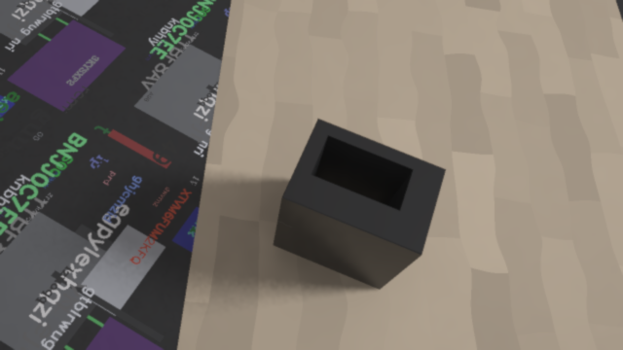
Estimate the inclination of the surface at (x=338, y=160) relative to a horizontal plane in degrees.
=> 90°
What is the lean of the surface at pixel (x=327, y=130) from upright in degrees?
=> 89°
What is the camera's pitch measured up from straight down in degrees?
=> 27°
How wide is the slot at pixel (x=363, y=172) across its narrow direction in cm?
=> 2.4 centimeters
